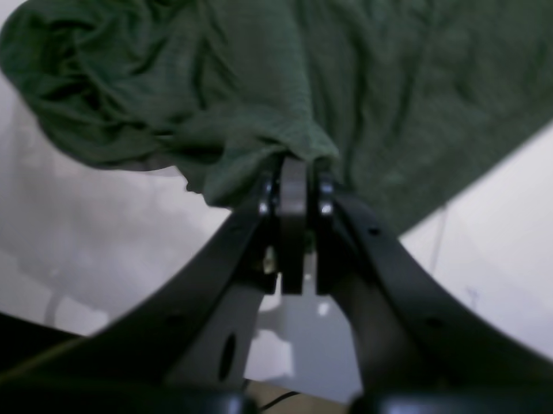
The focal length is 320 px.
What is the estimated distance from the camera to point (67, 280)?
0.33 meters

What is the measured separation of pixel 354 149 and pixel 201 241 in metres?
0.16

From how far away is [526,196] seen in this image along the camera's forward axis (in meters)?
0.23

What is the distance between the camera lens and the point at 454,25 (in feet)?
0.71

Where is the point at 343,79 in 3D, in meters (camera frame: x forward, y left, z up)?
(0.218, -0.047, 0.090)

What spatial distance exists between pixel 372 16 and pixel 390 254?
0.720 ft

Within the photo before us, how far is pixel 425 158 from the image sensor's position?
209 millimetres

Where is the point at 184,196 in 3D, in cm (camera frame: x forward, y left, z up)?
(29.5, 8.3, 1.0)

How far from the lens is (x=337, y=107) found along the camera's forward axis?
217 mm

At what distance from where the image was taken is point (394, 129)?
0.21m

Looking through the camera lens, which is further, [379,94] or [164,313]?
[379,94]

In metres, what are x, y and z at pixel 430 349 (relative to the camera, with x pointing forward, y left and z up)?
(0.048, -0.025, -0.023)

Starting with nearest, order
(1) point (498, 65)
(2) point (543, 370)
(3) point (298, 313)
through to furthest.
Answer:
(2) point (543, 370) < (1) point (498, 65) < (3) point (298, 313)

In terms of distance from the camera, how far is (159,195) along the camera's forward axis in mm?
301

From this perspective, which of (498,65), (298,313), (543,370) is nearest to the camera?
(543,370)

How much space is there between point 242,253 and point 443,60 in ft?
0.71

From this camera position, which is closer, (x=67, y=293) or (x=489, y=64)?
(x=489, y=64)

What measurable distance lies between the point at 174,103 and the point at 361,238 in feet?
0.64

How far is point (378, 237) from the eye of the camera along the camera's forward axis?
0.257ft

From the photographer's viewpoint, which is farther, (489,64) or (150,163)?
(150,163)

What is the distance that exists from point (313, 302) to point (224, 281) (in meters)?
0.22

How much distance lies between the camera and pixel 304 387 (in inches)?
11.15

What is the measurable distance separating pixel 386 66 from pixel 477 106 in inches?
2.69
